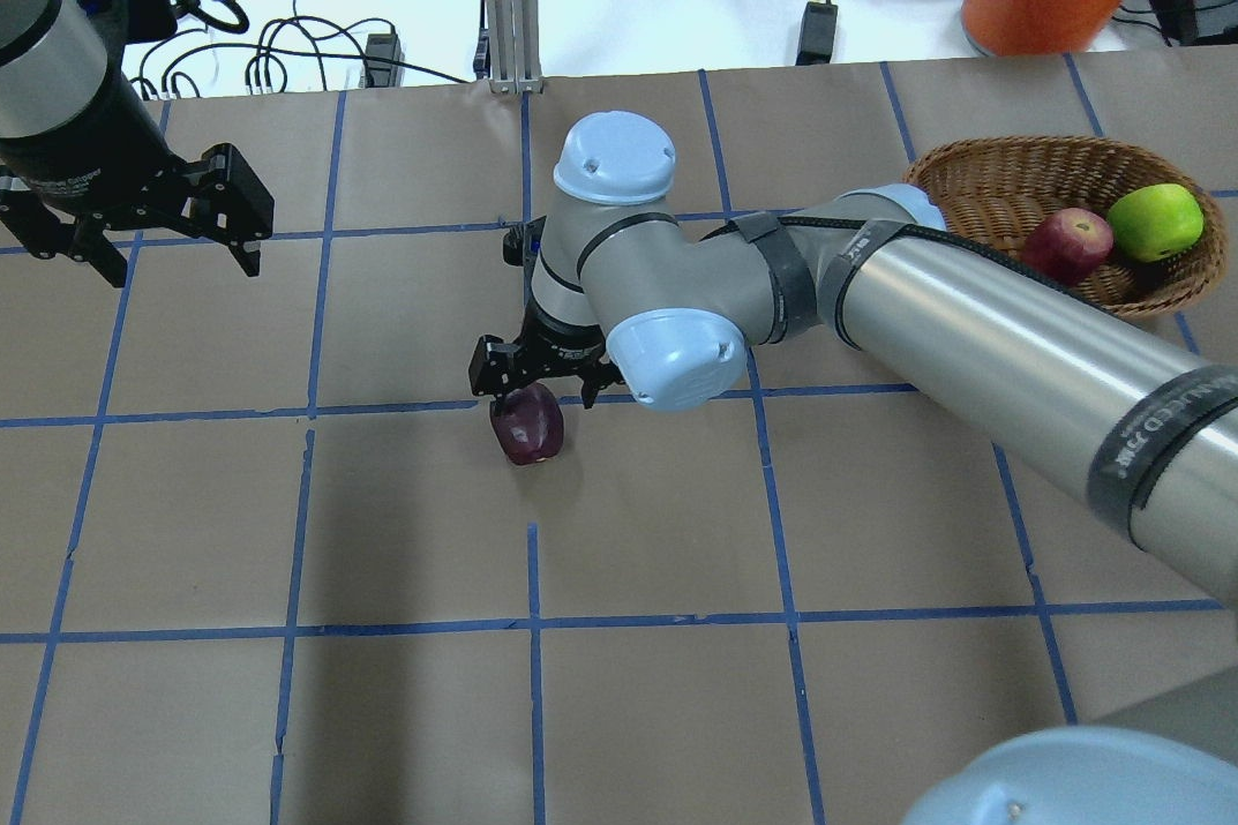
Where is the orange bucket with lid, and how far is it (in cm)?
(1003, 28), 110.5 cm
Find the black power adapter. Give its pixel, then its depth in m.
(816, 44), 1.153 m
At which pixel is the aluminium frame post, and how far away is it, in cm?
(515, 45), 99.5 cm
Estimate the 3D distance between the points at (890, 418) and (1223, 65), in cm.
69.9
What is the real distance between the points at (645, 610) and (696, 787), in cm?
16.0
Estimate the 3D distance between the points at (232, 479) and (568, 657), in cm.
40.1
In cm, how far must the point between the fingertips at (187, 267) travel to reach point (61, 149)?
16.3
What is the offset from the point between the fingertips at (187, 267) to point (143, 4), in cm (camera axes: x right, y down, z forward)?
2.3, -12.0, -11.5
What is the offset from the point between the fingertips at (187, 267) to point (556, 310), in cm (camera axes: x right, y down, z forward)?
25.5, 2.0, 7.7
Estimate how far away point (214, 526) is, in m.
0.84
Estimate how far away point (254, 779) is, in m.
0.74
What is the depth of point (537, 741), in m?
0.74
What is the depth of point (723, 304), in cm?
48.9
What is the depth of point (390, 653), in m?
0.78
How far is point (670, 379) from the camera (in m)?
0.48
